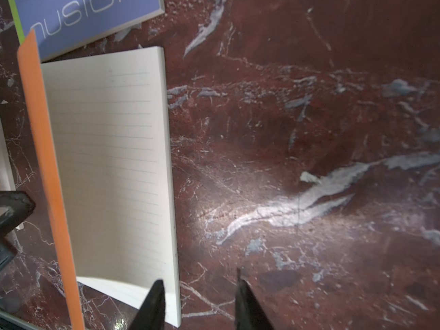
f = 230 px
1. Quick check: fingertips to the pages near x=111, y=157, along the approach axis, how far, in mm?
111 mm.
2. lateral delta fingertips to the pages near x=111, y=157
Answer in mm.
Left: 76 mm.
